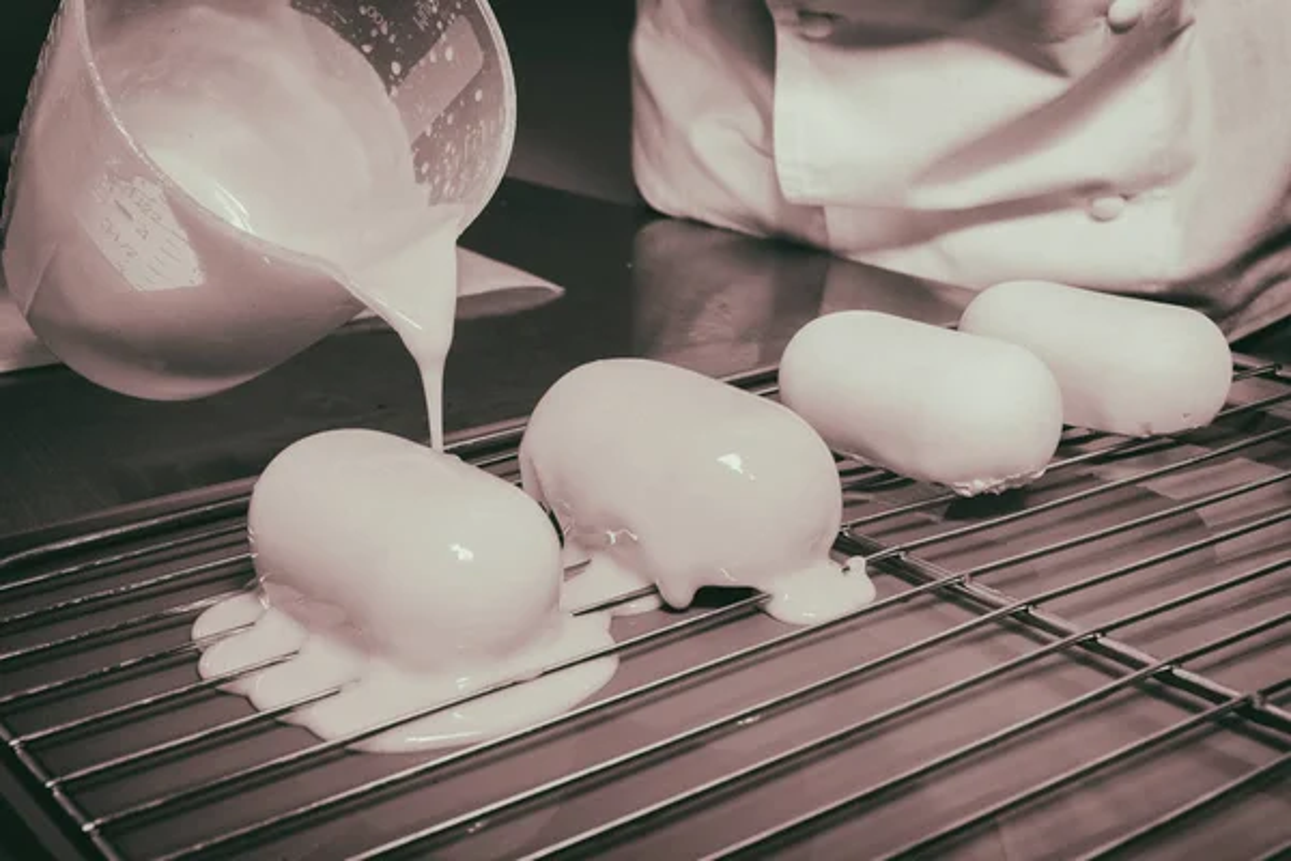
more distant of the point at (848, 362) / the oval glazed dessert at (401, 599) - the point at (848, 362)
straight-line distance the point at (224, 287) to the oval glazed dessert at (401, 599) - 5.0 in
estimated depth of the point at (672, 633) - 26.3 in
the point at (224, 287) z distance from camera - 27.6 in
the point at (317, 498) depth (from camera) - 25.8 in
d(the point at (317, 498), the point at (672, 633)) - 4.1 in
